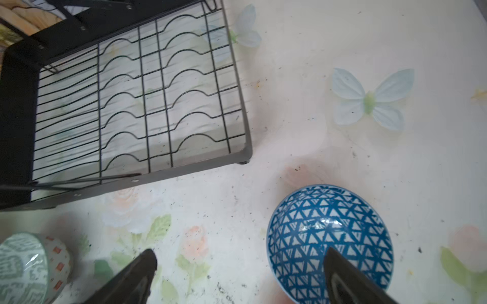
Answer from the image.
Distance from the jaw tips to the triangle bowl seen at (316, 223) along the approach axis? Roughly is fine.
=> About 10cm
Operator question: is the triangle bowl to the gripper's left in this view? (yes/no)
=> No
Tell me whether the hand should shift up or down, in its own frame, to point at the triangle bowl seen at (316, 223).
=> Down
